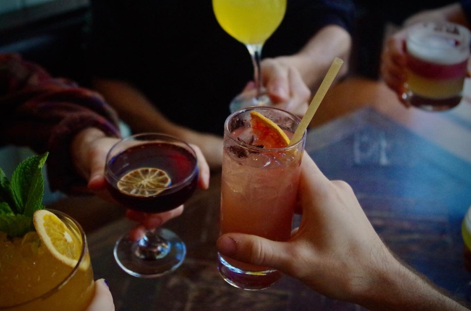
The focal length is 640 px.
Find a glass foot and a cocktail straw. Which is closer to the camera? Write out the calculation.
Glass foot: at (150, 254), depth ≈ 64.7 cm
Cocktail straw: at (317, 99), depth ≈ 51.8 cm
Compare the depths: 51.8 < 64.7
Closer: cocktail straw
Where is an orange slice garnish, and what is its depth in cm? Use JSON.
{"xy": [59, 239], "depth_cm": 49.2}
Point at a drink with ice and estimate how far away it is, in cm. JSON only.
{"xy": [257, 189], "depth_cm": 54.4}
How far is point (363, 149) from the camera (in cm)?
80.5
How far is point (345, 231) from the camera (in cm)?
53.3
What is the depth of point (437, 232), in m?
0.678
